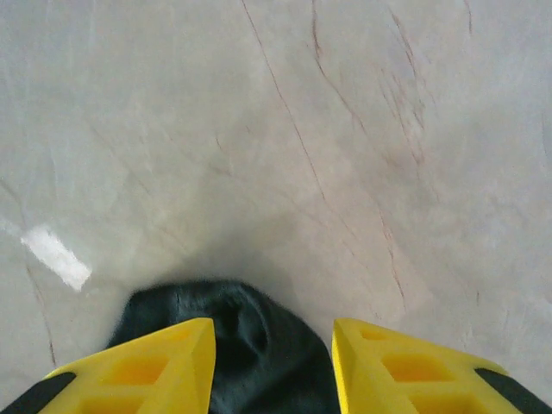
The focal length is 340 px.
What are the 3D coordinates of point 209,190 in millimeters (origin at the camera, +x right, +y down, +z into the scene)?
(-22, -6, 120)

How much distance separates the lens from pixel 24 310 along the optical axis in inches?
4.69

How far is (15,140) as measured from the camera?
104mm

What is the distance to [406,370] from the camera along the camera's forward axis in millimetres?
71

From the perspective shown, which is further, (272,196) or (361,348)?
(272,196)

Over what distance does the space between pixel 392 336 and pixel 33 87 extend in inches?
4.77

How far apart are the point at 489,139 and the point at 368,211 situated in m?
0.058

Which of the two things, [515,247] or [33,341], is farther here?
[515,247]

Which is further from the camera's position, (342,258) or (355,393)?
(342,258)

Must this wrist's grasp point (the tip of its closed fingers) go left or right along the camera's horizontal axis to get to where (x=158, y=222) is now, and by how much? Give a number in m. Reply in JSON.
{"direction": "left", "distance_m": 0.041}

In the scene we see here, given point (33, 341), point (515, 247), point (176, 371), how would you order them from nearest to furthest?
point (176, 371) → point (33, 341) → point (515, 247)

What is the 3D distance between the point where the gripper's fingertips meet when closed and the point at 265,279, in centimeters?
4.2

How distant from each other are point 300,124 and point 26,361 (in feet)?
0.438

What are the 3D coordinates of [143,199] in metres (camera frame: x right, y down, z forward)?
(-0.044, -0.003, 0.116)

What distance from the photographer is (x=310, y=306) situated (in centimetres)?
14.2

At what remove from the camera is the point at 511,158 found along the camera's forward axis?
140 millimetres

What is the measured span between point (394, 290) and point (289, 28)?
11.3 centimetres

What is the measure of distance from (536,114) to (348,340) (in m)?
0.129

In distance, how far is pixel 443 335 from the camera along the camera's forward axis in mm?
162

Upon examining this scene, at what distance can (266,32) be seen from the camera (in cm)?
10.9

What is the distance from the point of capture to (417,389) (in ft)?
0.189

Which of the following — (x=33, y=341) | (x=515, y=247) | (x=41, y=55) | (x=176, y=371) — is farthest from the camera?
(x=515, y=247)

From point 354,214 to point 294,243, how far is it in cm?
2.6

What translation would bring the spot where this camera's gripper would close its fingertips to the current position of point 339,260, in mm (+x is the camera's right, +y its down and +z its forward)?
(27, -14, 45)

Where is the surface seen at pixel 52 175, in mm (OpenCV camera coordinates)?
(-71, -11, 109)

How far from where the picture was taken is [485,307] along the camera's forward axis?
0.162 meters

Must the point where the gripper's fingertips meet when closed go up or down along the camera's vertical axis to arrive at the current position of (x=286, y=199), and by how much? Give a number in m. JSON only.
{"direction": "up", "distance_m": 0.038}
